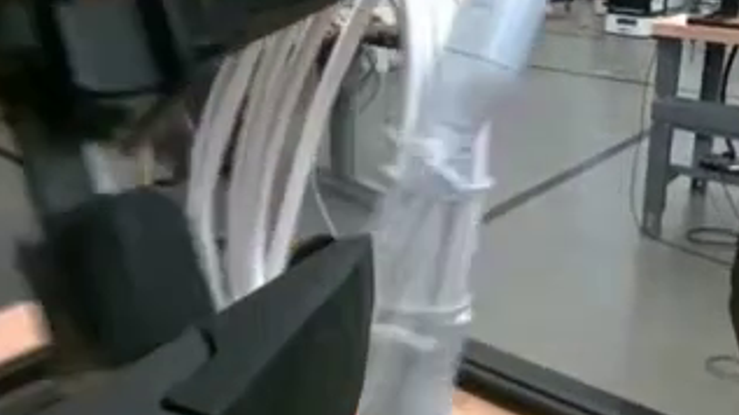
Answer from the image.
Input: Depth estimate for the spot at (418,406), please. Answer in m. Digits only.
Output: 0.16
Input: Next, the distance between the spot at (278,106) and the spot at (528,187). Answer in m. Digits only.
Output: 3.35
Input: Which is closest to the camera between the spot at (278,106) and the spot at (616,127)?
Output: spot at (278,106)
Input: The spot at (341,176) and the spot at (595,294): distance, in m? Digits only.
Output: 1.31
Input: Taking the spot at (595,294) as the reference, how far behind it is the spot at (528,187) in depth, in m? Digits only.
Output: 0.96
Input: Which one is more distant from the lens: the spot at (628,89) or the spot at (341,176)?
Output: spot at (628,89)
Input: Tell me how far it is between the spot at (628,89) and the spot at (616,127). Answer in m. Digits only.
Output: 0.79
